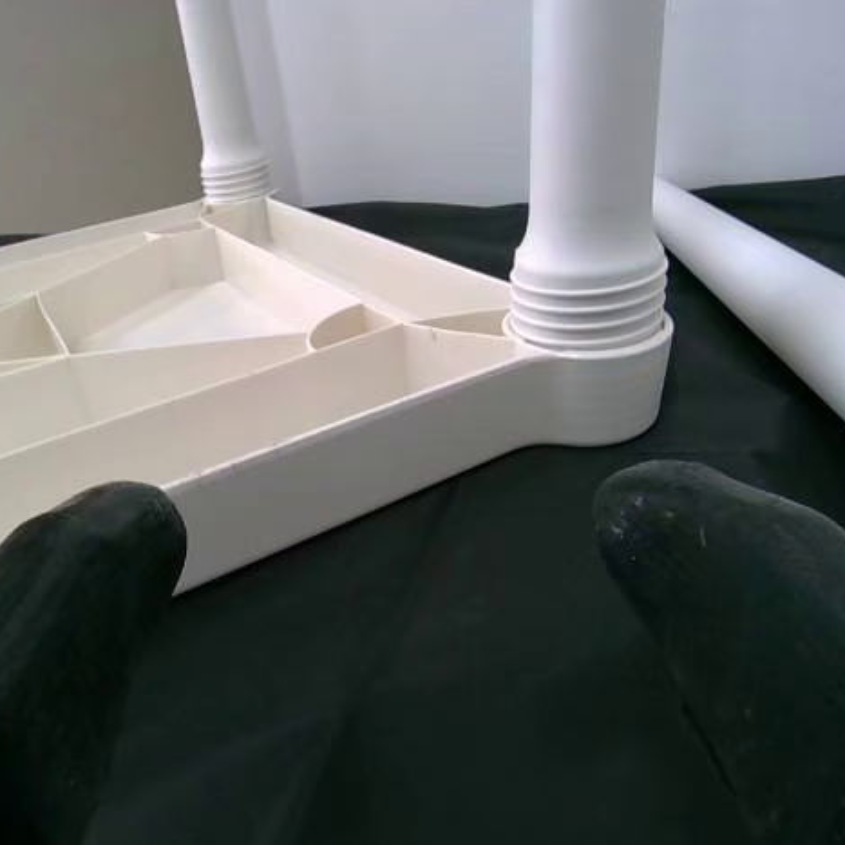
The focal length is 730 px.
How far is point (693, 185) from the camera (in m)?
0.428
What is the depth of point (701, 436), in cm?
23.7
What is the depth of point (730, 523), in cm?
7.7
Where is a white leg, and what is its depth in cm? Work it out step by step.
Location: (590, 257)
Opposite edges: (531, 170), (652, 176)
Apparent span = √((652 - 531)² + (176 - 170)²) = 121 px
Real span ≈ 3.5 cm
Distance from the camera = focal length × real span / apparent span = 730 × 3.5 / 121 = 21.1 cm
